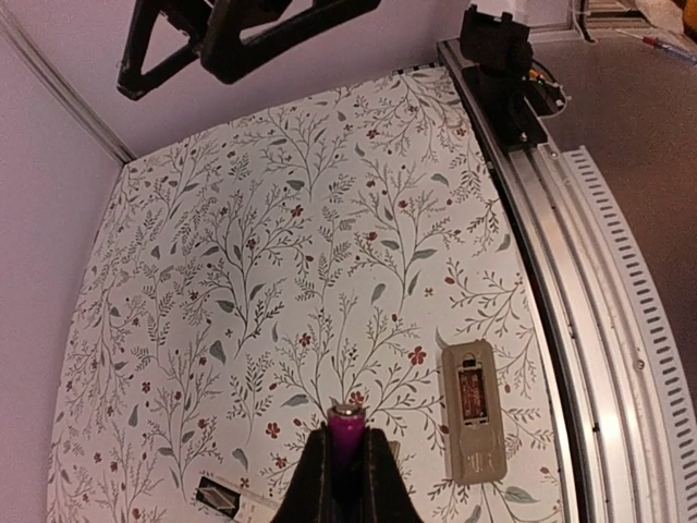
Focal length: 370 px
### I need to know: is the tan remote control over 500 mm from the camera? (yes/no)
no

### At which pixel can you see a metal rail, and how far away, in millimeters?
588,328, 310 mm

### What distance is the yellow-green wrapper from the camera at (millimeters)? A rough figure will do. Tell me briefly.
I don't see the yellow-green wrapper anywhere in the frame.

